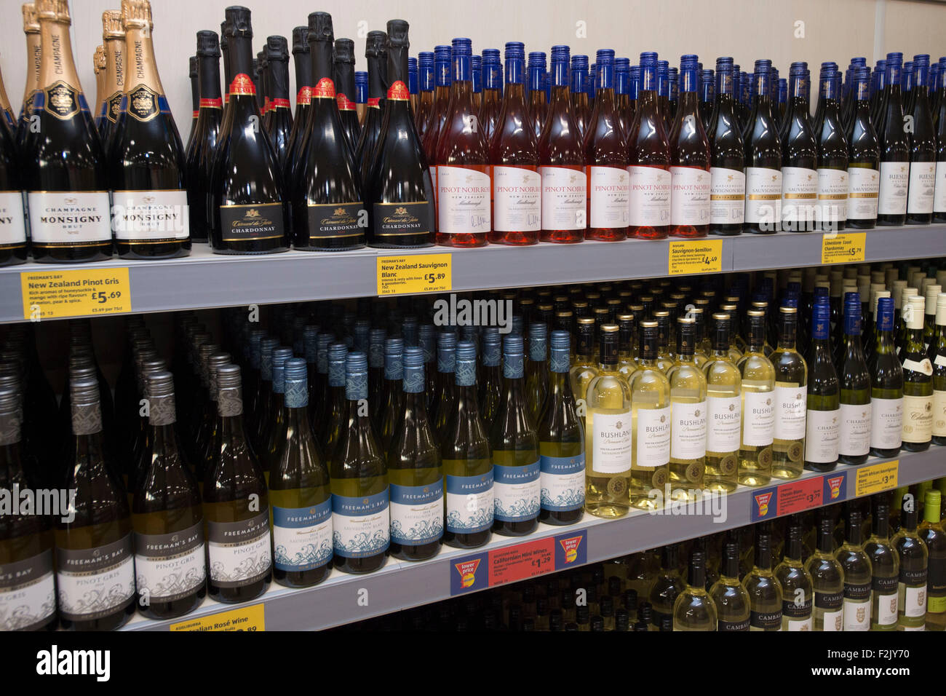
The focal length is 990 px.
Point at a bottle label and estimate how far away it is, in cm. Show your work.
Position in the image: (94, 579)
Edge pixels: (59, 606), (132, 551)
Span in pixels = √((132 − 59)² + (606 − 551)²) = 91 px
Physical span ≈ 9.7 cm
Depth = focal length × physical span ÷ span in pixels = 990 × 9.7 ÷ 91 = 105.5 cm
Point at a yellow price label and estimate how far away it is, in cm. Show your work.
Position in the image: (75, 293)
Edge pixels: (22, 296), (131, 290)
Span in pixels = √((131 − 22)² + (296 − 290)²) = 109 px
Physical span ≈ 10.7 cm
Depth = focal length × physical span ÷ span in pixels = 990 × 10.7 ÷ 109 = 97.2 cm
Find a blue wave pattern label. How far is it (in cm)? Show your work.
Position in the image: (303, 537)
Edge pixels: (289, 572), (319, 503)
Span in pixels = √((319 − 289)² + (572 − 503)²) = 75 px
Physical span ≈ 8.7 cm
Depth = focal length × physical span ÷ span in pixels = 990 × 8.7 ÷ 75 = 114.8 cm
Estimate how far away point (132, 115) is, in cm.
112.1
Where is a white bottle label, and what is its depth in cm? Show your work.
Position in the image: (69, 217)
Edge pixels: (29, 217), (110, 217)
Span in pixels = 110 − 29 = 81 px
Physical span ≈ 8.2 cm
Depth = focal length × physical span ÷ span in pixels = 990 × 8.2 ÷ 81 = 100.2 cm
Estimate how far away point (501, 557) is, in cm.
123.8
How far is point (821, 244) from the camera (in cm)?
141.9
